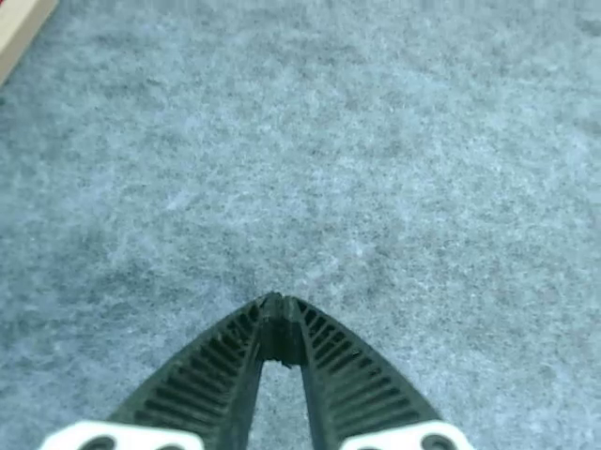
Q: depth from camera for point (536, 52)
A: Judging by eye, point (536, 52) is 0.196 m from the camera.
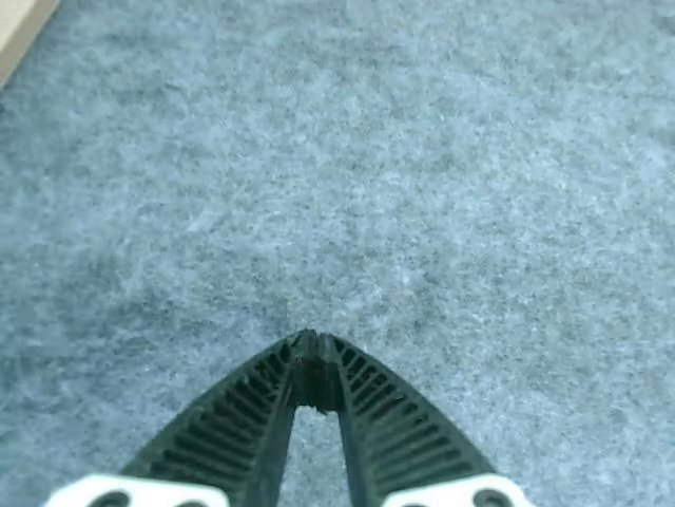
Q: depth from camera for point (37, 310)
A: Judging by eye, point (37, 310) is 0.130 m from the camera.
